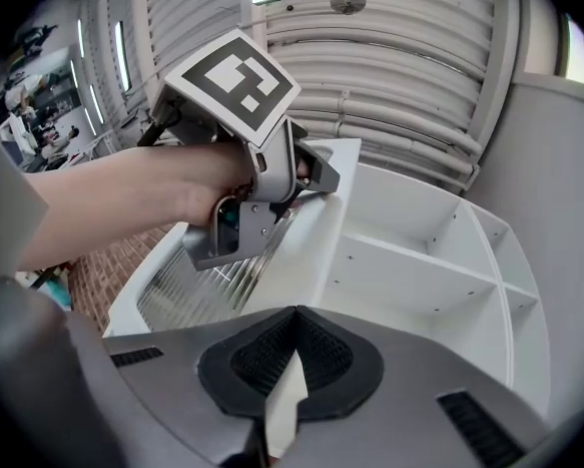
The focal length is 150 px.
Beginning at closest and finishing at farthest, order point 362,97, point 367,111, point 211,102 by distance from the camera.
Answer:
point 211,102
point 367,111
point 362,97

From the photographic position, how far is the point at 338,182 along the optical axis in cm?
17.9

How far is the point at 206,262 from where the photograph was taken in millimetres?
120

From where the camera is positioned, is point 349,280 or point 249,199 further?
point 349,280

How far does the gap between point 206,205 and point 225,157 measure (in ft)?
0.138

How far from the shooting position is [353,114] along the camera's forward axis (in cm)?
77.4

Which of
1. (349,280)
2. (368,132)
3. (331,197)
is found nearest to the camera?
(331,197)

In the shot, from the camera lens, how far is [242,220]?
0.404ft

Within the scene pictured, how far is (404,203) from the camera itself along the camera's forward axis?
454 mm

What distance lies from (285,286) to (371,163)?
118.1cm

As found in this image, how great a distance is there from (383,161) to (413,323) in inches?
39.90

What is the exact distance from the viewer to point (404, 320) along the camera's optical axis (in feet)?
1.153

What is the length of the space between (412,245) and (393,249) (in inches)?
16.52

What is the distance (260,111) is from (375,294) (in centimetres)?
44.0

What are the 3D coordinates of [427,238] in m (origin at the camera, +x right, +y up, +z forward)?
(0.549, -0.019, 0.489)

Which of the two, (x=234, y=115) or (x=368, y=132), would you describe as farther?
(x=368, y=132)

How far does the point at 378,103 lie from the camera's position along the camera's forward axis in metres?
0.886

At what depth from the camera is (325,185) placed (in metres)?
0.159

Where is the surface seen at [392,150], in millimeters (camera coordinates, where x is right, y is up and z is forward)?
(685, 571, 838)

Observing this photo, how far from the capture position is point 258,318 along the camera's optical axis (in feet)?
0.236

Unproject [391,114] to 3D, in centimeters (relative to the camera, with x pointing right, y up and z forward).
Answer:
(58.5, 70.8, 65.0)

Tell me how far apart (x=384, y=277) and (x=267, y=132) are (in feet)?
1.101

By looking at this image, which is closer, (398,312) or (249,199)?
(249,199)
